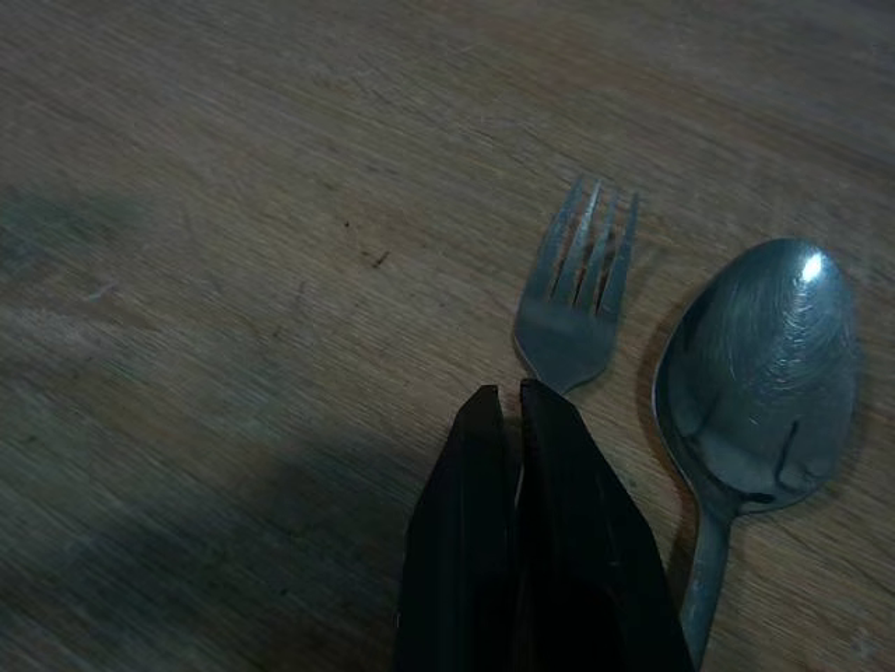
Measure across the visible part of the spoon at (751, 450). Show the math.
True size ≈ 3.2 cm
Edges: (674, 460), (846, 440)
Size in pixels = √((846 − 674)² + (460 − 440)²) = 173 px
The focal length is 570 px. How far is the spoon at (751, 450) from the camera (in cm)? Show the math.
Depth = focal length × true size ÷ size in pixels = 570 × 3.2 ÷ 173 = 10.5 cm
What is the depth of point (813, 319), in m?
0.107
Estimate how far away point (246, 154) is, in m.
0.144
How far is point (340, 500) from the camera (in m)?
0.099
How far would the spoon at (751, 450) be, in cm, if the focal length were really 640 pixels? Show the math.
Depth = focal length × true size ÷ size in pixels = 640 × 3.2 ÷ 173 = 11.8 cm
